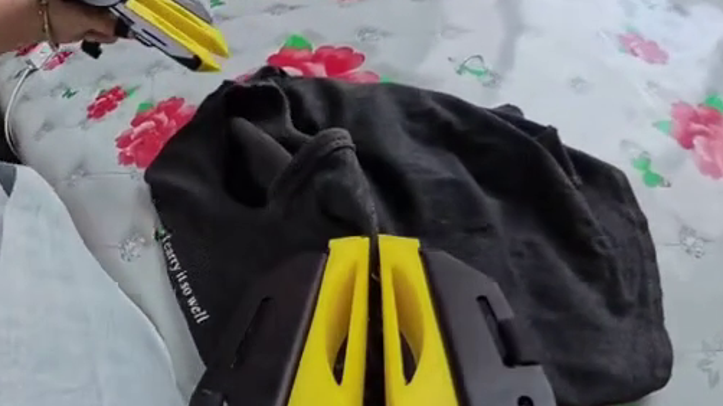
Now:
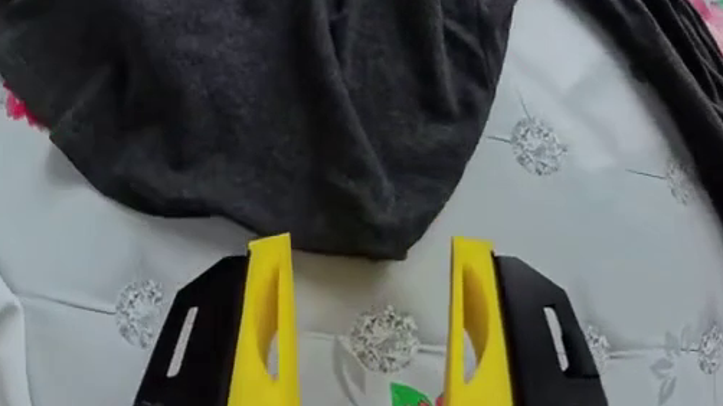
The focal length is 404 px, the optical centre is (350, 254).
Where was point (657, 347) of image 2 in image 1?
[697, 352]
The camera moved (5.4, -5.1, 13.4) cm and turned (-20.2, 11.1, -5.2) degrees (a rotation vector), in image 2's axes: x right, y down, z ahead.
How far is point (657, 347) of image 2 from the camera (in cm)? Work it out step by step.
Match in image 1: (697, 352)
Lens distortion: too large to triangulate
Depth: about 18.7 cm
